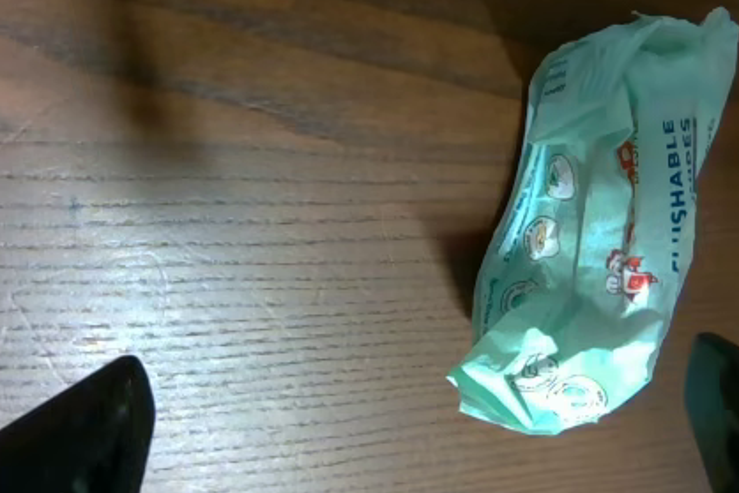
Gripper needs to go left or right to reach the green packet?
right

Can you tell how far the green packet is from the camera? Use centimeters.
14.4

